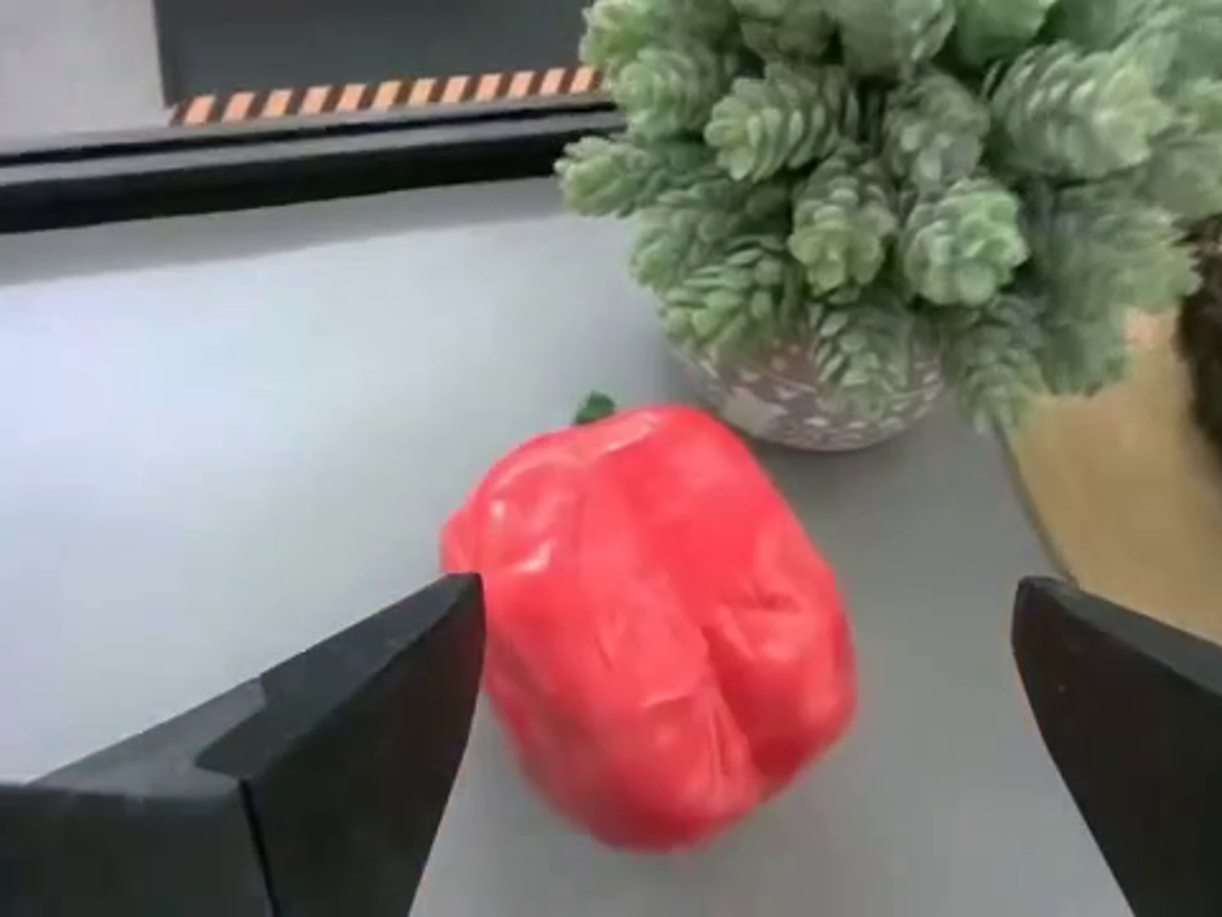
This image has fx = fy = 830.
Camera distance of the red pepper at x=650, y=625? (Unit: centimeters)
~14.3cm
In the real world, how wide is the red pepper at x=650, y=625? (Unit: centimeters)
~6.5cm
